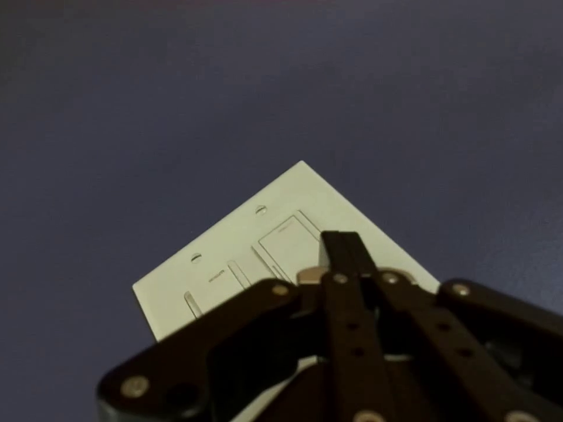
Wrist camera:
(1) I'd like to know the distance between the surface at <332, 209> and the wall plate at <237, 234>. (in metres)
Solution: 0.056 m.
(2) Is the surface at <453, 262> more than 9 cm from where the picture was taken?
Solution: Yes.
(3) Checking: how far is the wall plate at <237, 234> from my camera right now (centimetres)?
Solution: 24.7 cm.
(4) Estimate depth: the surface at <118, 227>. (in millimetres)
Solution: 277 mm.
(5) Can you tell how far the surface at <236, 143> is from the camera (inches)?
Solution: 11.3 in.
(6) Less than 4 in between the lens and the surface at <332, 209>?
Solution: No.
